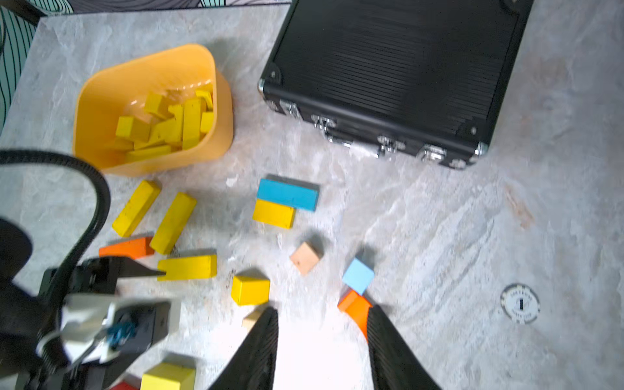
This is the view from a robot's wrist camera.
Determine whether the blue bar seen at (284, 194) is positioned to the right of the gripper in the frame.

No.

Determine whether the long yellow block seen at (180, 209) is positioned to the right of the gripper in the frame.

No.

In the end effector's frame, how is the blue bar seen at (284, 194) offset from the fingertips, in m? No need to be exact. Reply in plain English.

In the tool frame, the offset from the fingertips to the blue bar seen at (284, 194) is 0.05 m to the left, 0.06 m down and 0.22 m forward.

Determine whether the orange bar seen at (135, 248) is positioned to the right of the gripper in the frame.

No.

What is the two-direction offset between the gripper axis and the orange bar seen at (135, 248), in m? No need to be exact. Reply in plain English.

In the gripper's own frame, pointing the fingers straight at the orange bar seen at (135, 248) calls for a shift of 0.29 m to the left and 0.14 m down.

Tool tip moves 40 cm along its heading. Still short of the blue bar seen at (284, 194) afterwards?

No.

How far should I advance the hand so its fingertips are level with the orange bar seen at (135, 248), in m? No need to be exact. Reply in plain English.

Projected onto the approach axis, the distance from the fingertips to the orange bar seen at (135, 248) comes to 0.21 m.

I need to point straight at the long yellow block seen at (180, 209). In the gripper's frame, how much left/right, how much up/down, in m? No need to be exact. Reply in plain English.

The in-plane displacement from the gripper axis to the long yellow block seen at (180, 209) amounts to 0.21 m to the left and 0.09 m down.

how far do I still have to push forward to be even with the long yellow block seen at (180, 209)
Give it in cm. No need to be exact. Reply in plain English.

Only counting the approach direction, the long yellow block seen at (180, 209) is forward of the fingertip plane by 23 cm.

